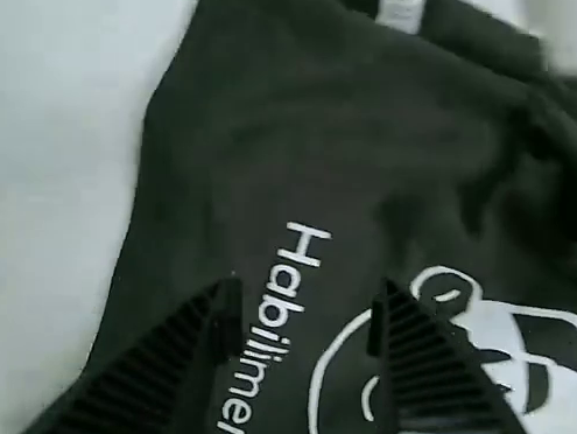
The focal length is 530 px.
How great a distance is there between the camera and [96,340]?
10.08 inches

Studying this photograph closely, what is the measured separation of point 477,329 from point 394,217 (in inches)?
2.38

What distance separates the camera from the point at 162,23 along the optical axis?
23.2 centimetres

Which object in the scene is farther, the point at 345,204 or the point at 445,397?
the point at 345,204

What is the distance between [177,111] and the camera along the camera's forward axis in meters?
0.237

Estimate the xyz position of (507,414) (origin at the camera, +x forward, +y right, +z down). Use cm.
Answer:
(8.6, 3.5, 3.1)

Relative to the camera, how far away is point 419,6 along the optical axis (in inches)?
8.70

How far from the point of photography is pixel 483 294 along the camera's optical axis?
0.759 ft

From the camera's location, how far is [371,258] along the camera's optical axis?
0.234 m

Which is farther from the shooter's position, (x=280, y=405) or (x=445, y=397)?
(x=280, y=405)

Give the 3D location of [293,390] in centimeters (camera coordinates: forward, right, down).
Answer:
(24.7, 0.2, 8.1)

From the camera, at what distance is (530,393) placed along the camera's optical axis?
23.3cm

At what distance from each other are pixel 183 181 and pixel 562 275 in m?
0.169

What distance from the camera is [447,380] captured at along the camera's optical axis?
0.308ft

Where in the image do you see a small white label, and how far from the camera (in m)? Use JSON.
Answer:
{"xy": [402, 12], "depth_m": 0.222}

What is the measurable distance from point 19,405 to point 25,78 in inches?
6.46

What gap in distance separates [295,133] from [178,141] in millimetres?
53

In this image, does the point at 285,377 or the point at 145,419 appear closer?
the point at 145,419
